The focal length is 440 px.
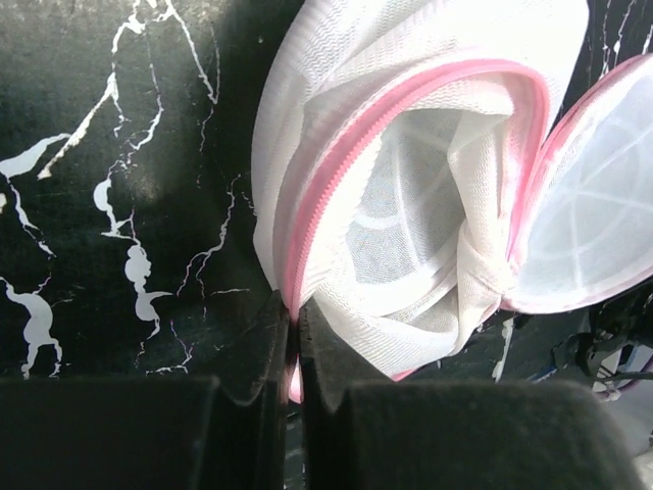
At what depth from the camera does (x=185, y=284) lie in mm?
157

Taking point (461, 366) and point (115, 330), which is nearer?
point (115, 330)

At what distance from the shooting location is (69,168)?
0.12 metres

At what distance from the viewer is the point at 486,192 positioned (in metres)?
0.18

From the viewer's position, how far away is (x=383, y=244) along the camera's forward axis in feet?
0.61

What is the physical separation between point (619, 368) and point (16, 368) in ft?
1.79

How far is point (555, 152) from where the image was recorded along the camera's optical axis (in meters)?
0.21

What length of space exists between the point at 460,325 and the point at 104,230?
0.497 ft

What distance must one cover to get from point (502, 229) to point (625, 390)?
45.1 centimetres

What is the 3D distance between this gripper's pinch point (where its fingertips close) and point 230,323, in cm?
3.9

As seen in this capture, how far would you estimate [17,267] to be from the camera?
0.12 metres

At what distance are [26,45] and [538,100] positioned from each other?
0.514ft

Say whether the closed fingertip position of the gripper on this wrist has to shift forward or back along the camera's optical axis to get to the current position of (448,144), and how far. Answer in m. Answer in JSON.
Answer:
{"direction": "forward", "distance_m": 0.027}

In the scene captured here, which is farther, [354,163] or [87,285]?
[87,285]

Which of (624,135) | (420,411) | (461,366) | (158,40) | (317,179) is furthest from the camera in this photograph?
(461,366)

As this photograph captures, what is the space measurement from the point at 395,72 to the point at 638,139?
194 millimetres

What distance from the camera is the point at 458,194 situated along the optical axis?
0.641 feet

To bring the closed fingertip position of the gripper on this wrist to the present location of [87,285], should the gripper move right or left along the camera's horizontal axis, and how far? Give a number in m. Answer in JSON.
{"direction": "left", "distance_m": 0.066}

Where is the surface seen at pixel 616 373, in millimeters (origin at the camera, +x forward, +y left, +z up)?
(476, -305, -135)

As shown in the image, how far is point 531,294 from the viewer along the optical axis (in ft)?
0.89

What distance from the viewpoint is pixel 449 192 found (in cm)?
19.3

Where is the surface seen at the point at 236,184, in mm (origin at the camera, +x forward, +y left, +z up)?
(158, 33, 22)

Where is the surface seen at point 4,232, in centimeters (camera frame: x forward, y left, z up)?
(11.9, 9.2, 0.4)

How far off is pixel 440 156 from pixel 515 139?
28mm

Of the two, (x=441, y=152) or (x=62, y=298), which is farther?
(x=441, y=152)

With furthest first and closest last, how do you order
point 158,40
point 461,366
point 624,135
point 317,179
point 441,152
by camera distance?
point 461,366 → point 624,135 → point 441,152 → point 158,40 → point 317,179

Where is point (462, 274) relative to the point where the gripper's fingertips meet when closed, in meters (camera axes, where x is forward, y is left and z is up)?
(0.052, -0.072, 0.006)
